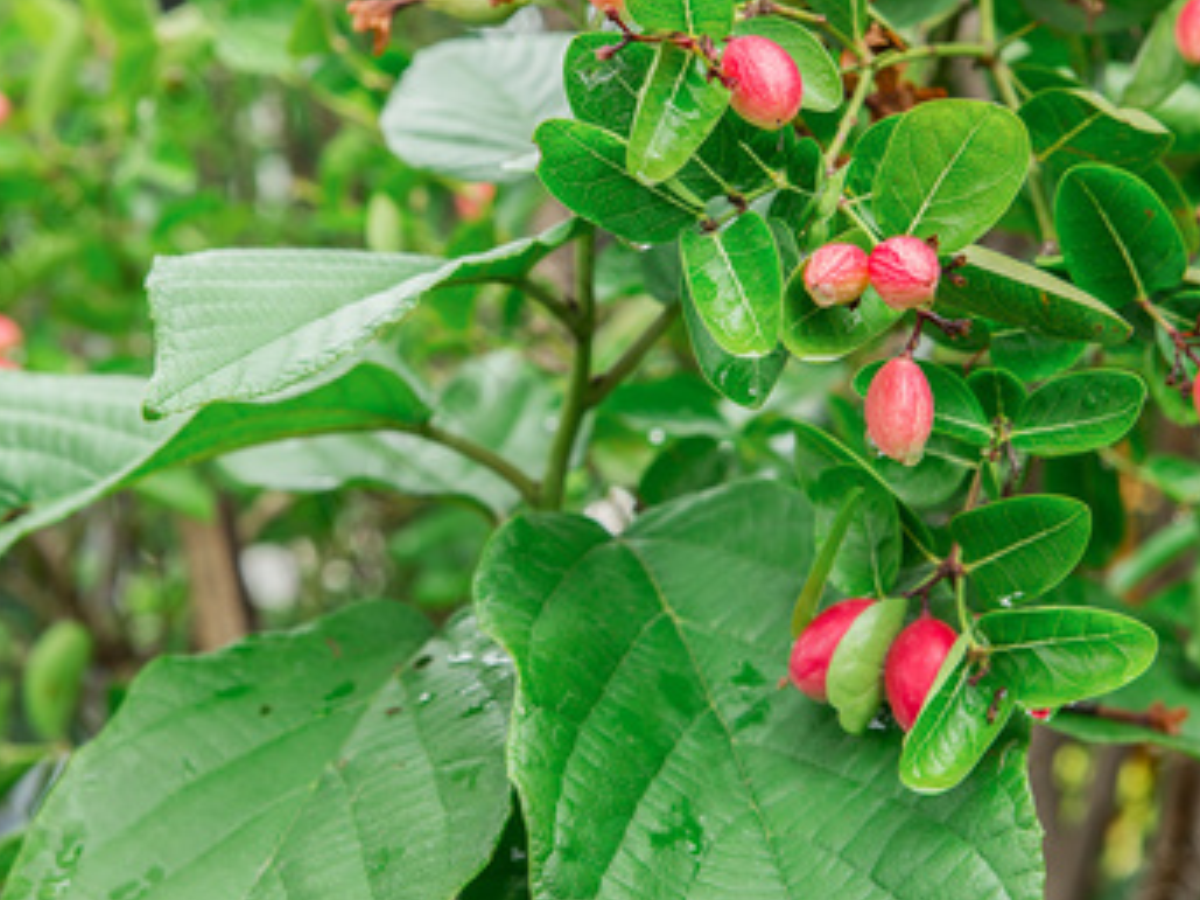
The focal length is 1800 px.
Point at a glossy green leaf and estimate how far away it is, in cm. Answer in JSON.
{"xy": [722, 744], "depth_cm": 28.8}
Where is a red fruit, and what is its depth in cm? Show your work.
Location: (914, 667)
Endpoints: (897, 723), (932, 618)
Span in the image = √((932 - 897)² + (723 - 618)²) = 111 px
Actual span ≈ 1.6 cm
Depth = focal length × actual span / span in the image = 1800 × 1.6 / 111 = 25.9 cm
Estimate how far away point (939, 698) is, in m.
0.255
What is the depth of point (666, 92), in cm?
25.4
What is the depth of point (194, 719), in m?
0.324
